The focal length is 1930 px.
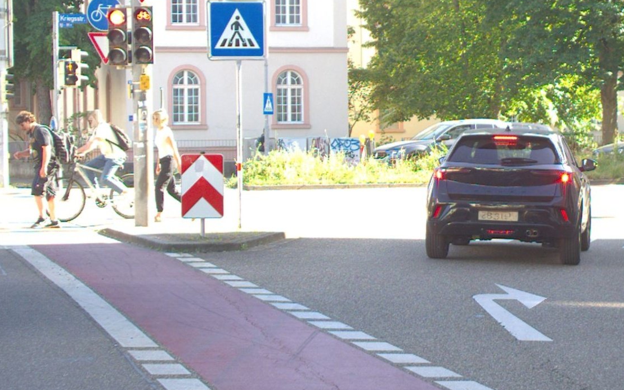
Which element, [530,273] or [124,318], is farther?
[530,273]

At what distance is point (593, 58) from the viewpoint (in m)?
66.3

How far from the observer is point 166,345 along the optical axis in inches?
524

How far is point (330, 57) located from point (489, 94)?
6.36 m

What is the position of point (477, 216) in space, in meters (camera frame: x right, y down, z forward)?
(1.83, 0.24, 21.21)

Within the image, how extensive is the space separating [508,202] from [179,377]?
390 inches

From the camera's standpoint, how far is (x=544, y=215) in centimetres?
2113

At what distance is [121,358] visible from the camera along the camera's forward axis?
12.4 m

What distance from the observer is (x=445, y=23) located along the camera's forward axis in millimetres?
75582

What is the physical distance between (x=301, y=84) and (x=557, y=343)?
61.5m

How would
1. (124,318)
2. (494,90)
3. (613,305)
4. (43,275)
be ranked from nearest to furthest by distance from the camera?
(124,318) < (613,305) < (43,275) < (494,90)

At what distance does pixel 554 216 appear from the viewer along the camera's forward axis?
21056 millimetres

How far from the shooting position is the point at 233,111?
74565 millimetres

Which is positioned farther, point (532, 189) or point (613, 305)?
point (532, 189)

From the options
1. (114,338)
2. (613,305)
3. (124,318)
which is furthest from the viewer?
(613,305)

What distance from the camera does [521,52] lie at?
68727 millimetres

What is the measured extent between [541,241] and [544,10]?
46284 mm

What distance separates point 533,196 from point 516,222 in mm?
399

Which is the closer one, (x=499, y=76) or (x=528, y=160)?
(x=528, y=160)

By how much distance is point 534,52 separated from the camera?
68392mm

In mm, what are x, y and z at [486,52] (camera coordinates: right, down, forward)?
(6777, -5501, 74644)

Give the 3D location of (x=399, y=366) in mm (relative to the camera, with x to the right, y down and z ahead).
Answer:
(560, 1092, 12413)

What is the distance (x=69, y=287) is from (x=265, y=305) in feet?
7.17
